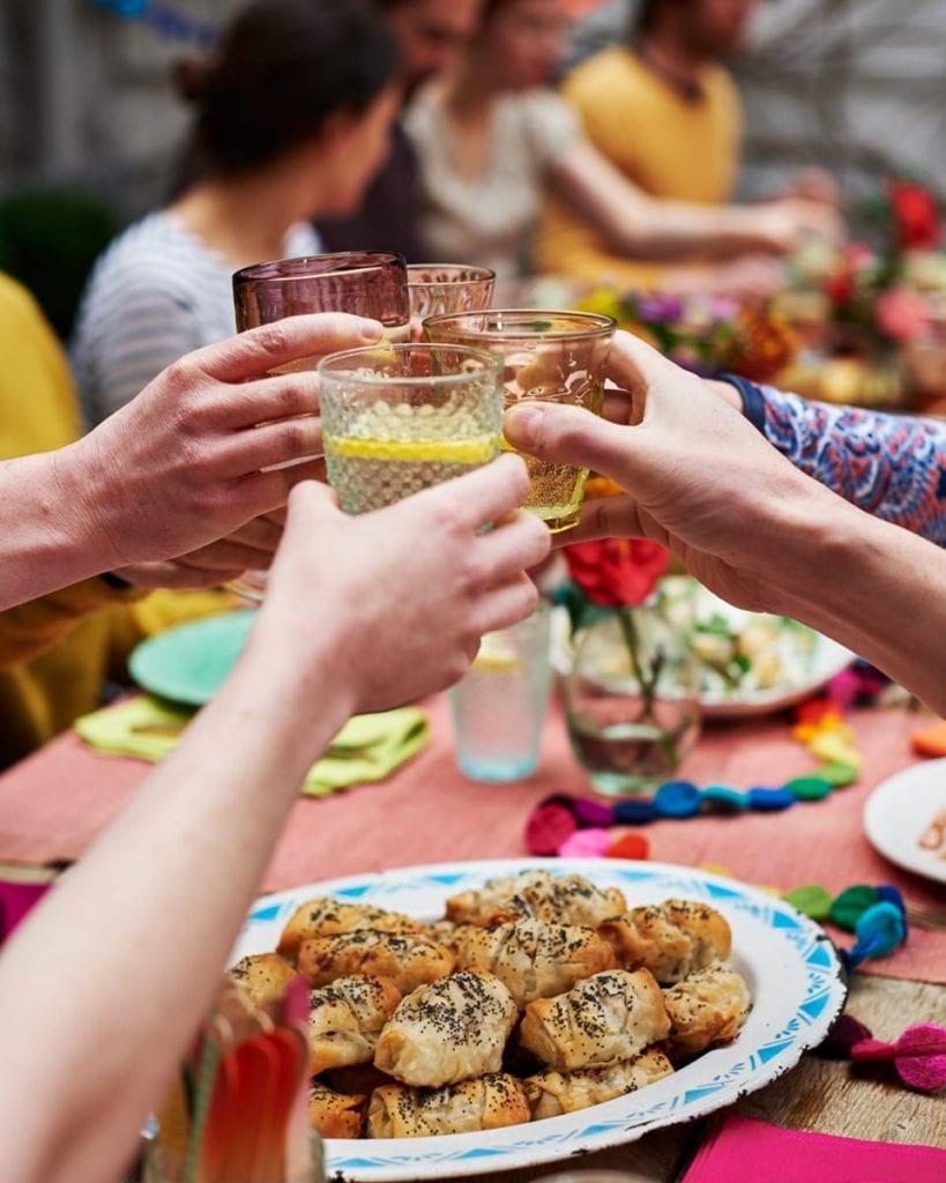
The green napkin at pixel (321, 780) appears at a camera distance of 1.68 metres.
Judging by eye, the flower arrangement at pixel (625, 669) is 1.67 metres from the camera.
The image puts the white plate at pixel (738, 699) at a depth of 1.75 metres.
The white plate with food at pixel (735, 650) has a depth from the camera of 1.78 metres.
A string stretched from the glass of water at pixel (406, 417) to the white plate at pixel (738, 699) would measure 0.67 metres.
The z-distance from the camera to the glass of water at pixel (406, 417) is 1.15 metres.
